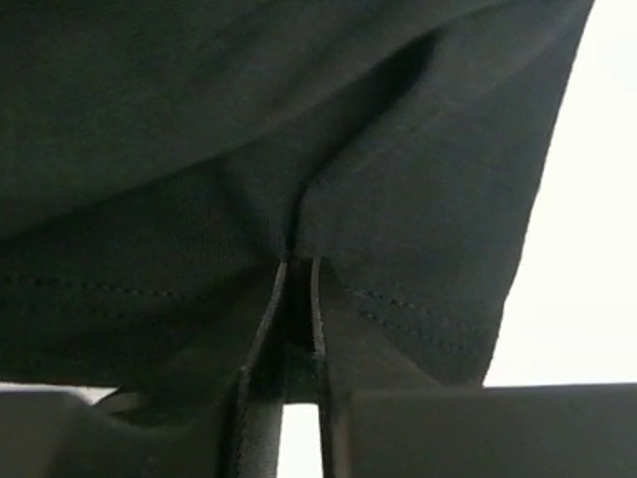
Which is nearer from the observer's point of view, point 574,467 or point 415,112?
point 574,467

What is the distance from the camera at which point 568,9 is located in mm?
153

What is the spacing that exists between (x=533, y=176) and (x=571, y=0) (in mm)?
44

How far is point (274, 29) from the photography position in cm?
13.8

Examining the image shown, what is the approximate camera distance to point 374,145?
0.143 m

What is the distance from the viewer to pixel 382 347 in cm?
9.7

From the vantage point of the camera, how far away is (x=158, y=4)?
131mm

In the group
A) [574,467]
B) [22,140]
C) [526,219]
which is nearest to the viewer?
[574,467]

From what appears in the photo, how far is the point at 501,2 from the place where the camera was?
14.5cm

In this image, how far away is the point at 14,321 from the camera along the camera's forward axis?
135 millimetres

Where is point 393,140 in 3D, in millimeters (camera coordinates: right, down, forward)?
(17, -22, 145)

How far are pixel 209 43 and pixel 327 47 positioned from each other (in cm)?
2.5

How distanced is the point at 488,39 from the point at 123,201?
0.294 feet

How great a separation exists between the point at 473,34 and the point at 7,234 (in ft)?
0.358

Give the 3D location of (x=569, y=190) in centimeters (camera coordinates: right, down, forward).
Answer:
(7.0, -1.4, 18.1)

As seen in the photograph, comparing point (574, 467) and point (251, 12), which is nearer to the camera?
point (574, 467)

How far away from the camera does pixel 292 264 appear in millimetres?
143

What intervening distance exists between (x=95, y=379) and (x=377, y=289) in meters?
0.064

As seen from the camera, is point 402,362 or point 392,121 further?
point 392,121

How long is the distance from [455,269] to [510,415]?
125mm

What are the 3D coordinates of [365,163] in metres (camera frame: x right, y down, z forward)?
(0.010, -0.017, 0.144)

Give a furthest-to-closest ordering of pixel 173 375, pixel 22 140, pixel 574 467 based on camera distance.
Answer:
pixel 22 140
pixel 173 375
pixel 574 467

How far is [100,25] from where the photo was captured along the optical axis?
131 millimetres
